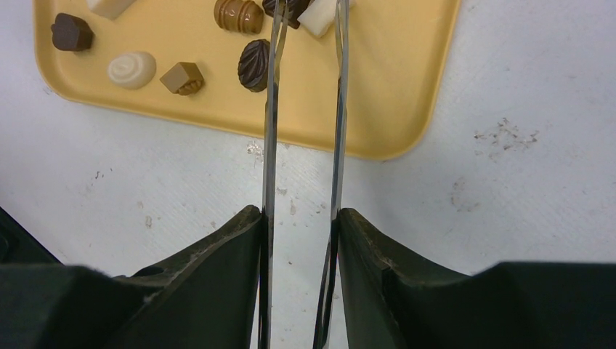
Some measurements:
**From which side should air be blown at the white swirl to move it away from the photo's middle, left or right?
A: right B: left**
A: right

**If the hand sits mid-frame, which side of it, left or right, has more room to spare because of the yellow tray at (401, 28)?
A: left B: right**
A: left

